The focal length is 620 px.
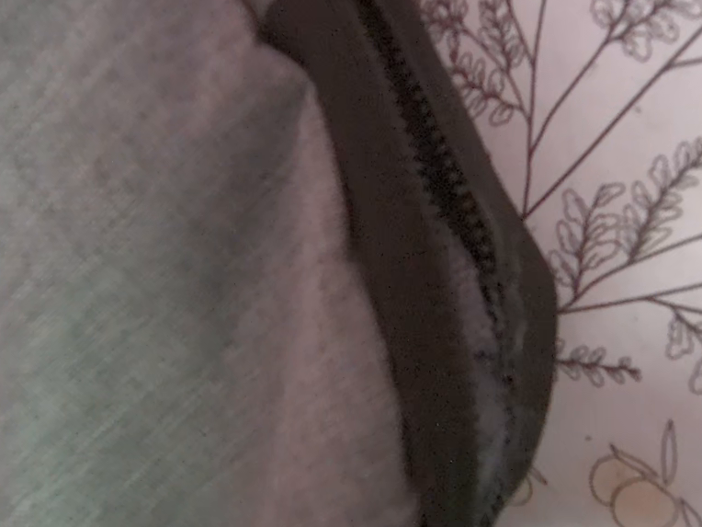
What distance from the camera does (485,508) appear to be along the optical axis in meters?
0.09

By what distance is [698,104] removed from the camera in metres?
0.08

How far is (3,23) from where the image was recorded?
0.08 m

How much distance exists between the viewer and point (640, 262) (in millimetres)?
85

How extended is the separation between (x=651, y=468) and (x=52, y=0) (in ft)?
0.33

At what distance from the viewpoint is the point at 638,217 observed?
8.4cm

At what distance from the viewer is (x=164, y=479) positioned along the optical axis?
9.1 cm

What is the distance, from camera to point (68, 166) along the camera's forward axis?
80mm

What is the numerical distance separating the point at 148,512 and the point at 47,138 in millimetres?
49

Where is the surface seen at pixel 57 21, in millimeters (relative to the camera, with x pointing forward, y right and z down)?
(78, -34, -26)

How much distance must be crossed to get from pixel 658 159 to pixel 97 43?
7.3 centimetres

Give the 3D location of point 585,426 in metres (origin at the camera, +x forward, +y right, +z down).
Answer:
(0.092, 0.037, 0.024)

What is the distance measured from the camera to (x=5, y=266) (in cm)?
8.6

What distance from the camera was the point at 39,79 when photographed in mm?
79

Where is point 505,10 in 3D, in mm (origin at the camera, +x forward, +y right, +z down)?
(88, 23, -34)
